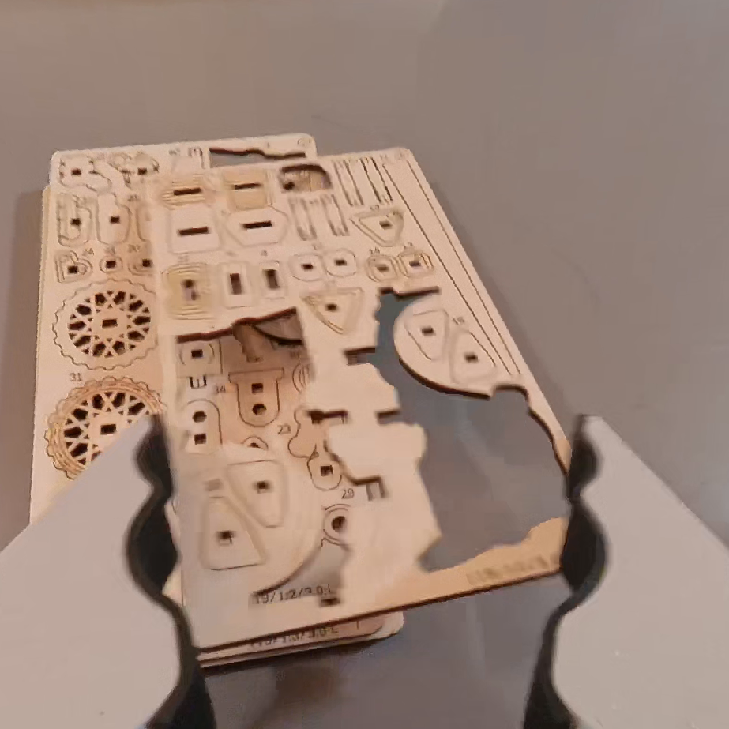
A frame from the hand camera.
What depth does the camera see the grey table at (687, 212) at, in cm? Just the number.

24.5

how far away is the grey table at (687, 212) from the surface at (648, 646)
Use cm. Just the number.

21.1

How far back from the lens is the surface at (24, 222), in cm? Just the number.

23.7

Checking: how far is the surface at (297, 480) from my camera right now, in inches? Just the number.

6.0

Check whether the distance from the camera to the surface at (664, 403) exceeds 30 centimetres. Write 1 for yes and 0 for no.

0

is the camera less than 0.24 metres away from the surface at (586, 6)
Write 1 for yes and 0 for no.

0

